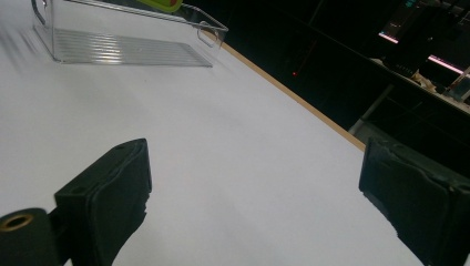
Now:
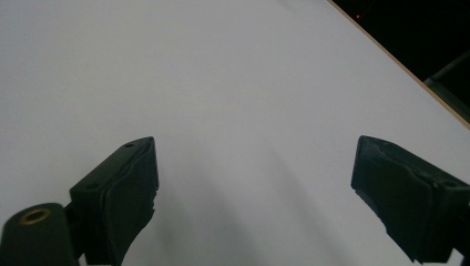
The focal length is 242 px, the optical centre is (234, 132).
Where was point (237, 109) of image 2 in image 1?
[181, 177]
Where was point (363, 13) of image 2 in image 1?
[298, 71]
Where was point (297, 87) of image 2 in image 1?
[232, 150]
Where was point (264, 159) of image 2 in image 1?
[205, 216]
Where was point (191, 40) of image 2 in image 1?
[139, 124]
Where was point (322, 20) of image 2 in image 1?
[252, 90]
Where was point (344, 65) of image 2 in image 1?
[272, 126]
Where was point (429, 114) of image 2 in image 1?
[346, 156]
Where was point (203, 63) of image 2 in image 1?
[150, 143]
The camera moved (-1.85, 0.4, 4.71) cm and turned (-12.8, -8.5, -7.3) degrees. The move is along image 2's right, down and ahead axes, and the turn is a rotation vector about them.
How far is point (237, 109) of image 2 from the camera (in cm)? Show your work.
In image 1: (181, 177)
Lens distortion: small
Without the rotation = (181, 177) rotated by (12.8, 8.5, 7.3) degrees = (217, 118)
Shift in x = 217 − 237 = -20 px
Pixels from centre = 217 − 234 = -17 px
Depth = (focal length × move right − pixels from centre × move ahead) / shift = (242 × (-1.85) − (-17) × 4.71) / (-20) = (-447.7 − (-80.07)) / (-20) = -367.63 / (-20) = 18.4 cm
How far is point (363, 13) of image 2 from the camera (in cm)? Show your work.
In image 1: (298, 71)
Lens distortion: small
Without the rotation = (298, 71) rotated by (12.8, 8.5, 7.3) degrees = (358, 16)
Shift in x = 358 − 363 = -5 px, too small to triangulate
Depth by eye ≈ 164.6 cm
